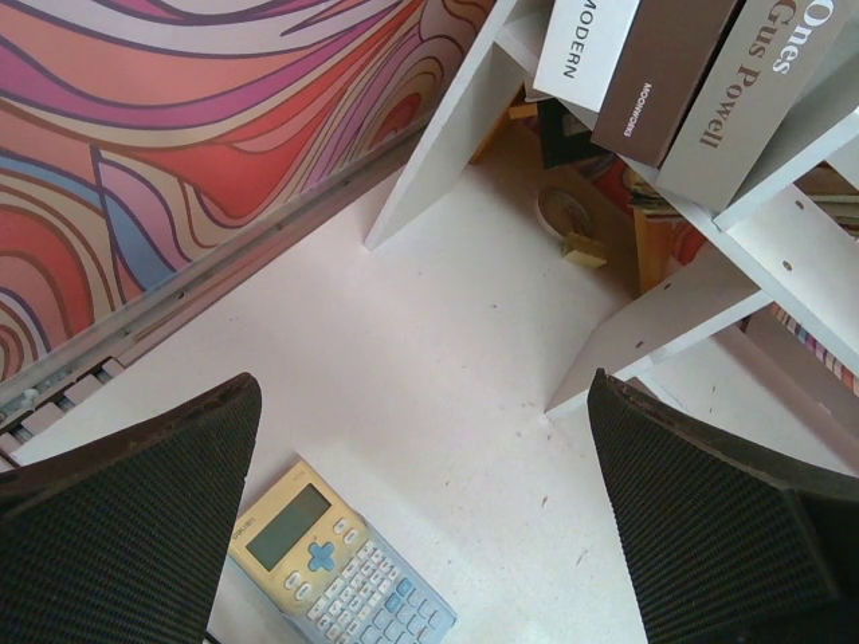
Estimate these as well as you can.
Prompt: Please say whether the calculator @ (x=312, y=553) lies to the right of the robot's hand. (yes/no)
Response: No

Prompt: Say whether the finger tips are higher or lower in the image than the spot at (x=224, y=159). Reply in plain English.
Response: In the image, the finger tips appear lower than the spot at (x=224, y=159).

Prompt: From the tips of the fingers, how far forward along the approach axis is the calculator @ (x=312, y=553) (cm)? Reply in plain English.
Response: 2.4 centimetres more.

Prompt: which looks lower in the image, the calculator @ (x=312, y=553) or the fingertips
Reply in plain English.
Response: The calculator @ (x=312, y=553) is lower in the image.

